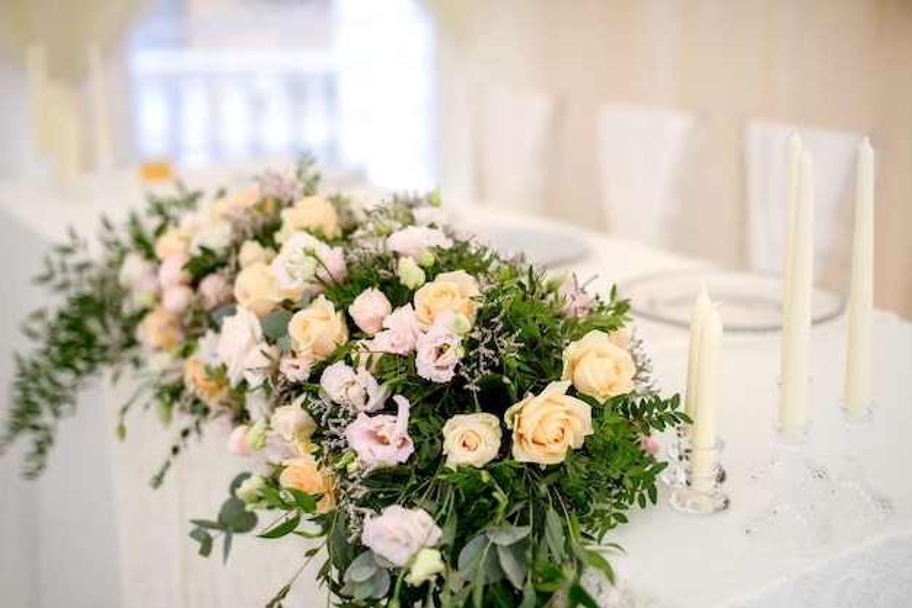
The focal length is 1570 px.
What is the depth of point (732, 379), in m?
1.70
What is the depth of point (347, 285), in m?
1.50
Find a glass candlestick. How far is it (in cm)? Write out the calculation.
Location: (791, 496)
Endpoints: (790, 547), (794, 427)
Apparent size = sqrt((794 - 790)^2 + (547 - 427)^2) = 120 px
Physical size ≈ 10.0 cm
Distance = focal length * physical size / apparent size = 1570 * 10.0 / 120 = 130.8 cm
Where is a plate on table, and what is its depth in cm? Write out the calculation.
Location: (726, 292)
Endpoints: (618, 292), (842, 306)
Apparent size = sqrt((842 - 618)^2 + (306 - 292)^2) = 224 px
Physical size ≈ 29.7 cm
Distance = focal length * physical size / apparent size = 1570 * 29.7 / 224 = 208.2 cm
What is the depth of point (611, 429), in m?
1.31
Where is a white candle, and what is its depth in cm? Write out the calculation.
Location: (797, 309)
Endpoints: (791, 426), (806, 152)
Apparent size = sqrt((806 - 791)^2 + (426 - 152)^2) = 274 px
Physical size ≈ 22.3 cm
Distance = focal length * physical size / apparent size = 1570 * 22.3 / 274 = 127.8 cm
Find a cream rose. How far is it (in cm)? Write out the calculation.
Location: (548, 425)
Endpoints: (513, 448), (584, 403)
Apparent size = sqrt((584 - 513)^2 + (448 - 403)^2) = 84 px
Physical size ≈ 7.0 cm
Distance = focal length * physical size / apparent size = 1570 * 7.0 / 84 = 130.8 cm
